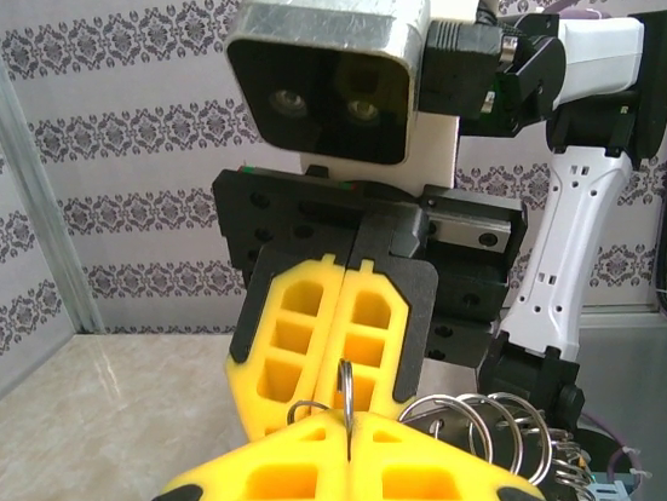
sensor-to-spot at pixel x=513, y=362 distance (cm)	42.4
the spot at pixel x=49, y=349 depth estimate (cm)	85.8
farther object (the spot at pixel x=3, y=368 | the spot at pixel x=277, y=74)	spot at pixel x=3, y=368
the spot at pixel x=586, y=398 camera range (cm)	56.2
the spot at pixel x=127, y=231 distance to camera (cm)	85.5
